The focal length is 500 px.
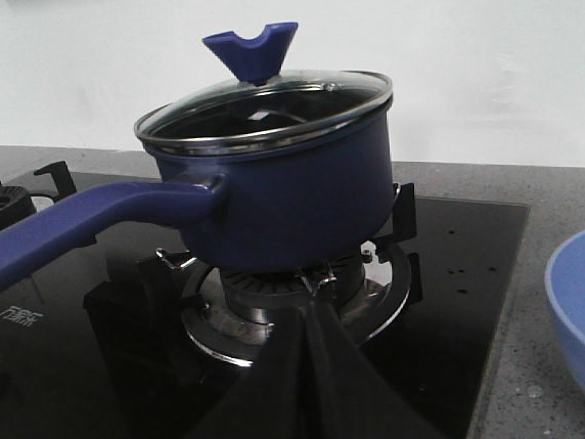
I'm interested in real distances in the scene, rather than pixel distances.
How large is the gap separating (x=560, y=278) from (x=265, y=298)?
17.8 cm

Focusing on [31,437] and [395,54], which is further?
[395,54]

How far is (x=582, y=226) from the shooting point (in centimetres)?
41.5

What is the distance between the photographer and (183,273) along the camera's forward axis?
405 mm

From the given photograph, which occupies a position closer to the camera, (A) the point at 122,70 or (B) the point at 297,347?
(B) the point at 297,347

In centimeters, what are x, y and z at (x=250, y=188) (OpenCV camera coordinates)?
(-2.3, -1.7, 27.5)

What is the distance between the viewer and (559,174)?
0.50 m

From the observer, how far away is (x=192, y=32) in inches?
26.30

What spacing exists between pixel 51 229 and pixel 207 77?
0.53 meters

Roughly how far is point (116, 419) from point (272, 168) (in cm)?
18.0

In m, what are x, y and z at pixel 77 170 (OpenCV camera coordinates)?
(-0.331, -0.076, 0.785)

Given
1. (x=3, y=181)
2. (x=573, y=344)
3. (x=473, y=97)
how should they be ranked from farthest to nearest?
(x=3, y=181), (x=473, y=97), (x=573, y=344)

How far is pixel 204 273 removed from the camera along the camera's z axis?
0.41 m

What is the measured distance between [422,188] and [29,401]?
0.40 metres

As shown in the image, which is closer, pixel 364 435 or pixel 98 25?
pixel 364 435

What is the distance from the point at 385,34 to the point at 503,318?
34.8 centimetres

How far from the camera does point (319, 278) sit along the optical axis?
1.011ft

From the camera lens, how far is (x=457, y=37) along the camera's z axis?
0.52 meters

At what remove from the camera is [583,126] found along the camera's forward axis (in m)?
0.50

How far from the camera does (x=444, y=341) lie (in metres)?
0.32

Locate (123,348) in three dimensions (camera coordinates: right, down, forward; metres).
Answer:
(-0.122, 0.093, 0.370)

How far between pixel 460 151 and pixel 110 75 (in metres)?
0.54

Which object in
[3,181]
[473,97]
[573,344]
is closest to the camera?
[573,344]
